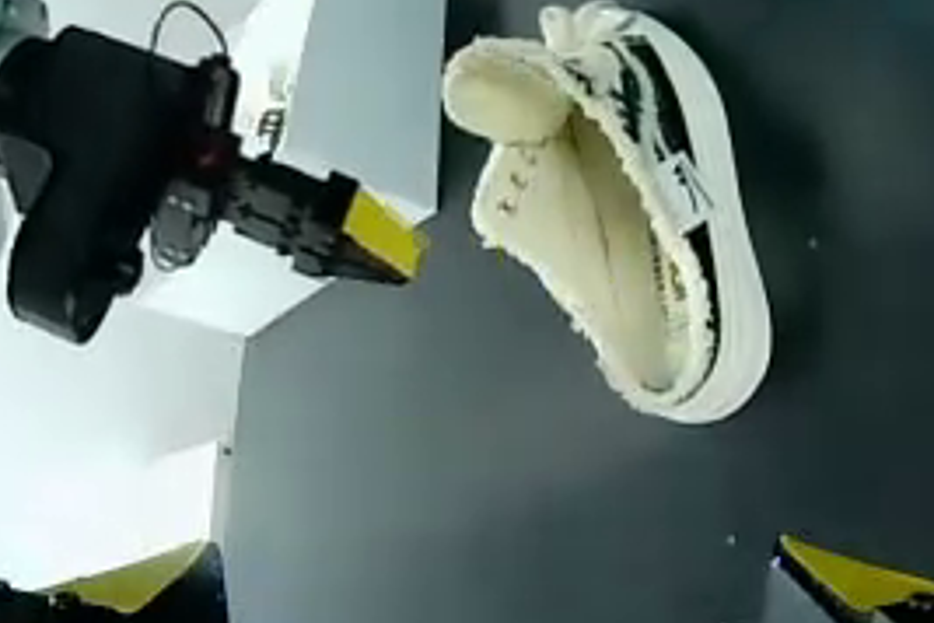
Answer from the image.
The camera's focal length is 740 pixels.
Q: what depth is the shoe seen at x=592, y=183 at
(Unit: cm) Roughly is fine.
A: It's 38 centimeters away.
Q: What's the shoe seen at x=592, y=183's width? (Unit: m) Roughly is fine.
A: It's about 0.12 meters across.
